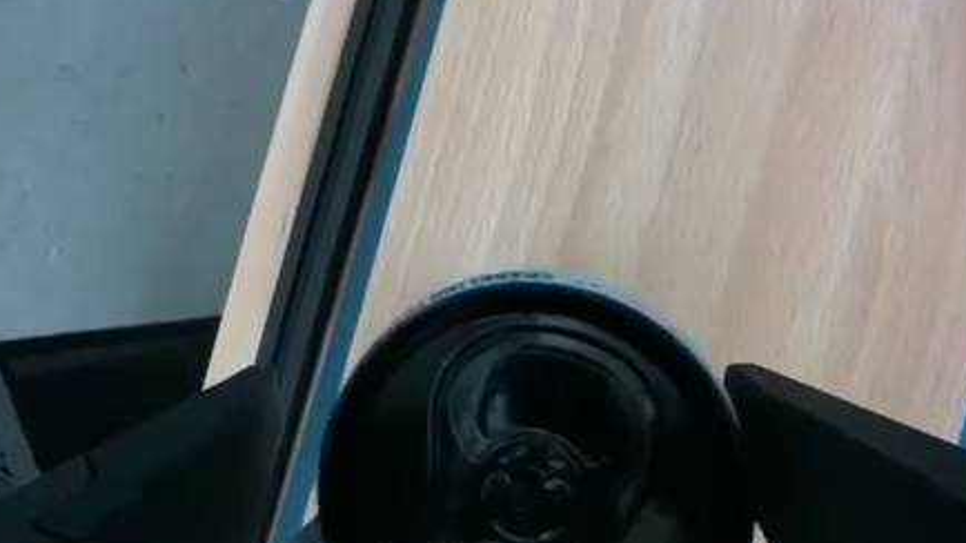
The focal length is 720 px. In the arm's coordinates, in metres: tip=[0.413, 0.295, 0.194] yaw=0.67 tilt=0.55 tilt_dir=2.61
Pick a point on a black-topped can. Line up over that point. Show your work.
Black-topped can: pixel (537, 466)
Going straight down, the gripper lands at: (500, 396)
Offset right in the picture ≈ 0.007 m
Offset up in the picture ≈ -0.009 m
Picture right, in the arm's axes = (cos(yaw), sin(yaw)) = (cos(0.67), sin(0.67)) = (0.784, 0.621)
Picture up, in the arm's axes = (-sin(yaw), cos(yaw)) = (-0.621, 0.784)
Move = offset right · picture right + offset up · picture up = 0.007 · (0.784, 0.621) + (-0.009) · (-0.621, 0.784) = (0.011, -0.003) m
Target = tip + move = (0.413, 0.295) + (0.011, -0.003) = (0.424, 0.292) m
Distance to move = √(0.011² + (-0.003)²) = 0.011 m
Lined up to begin with (within 0.02 m)? 0.011 < 0.02, so yes
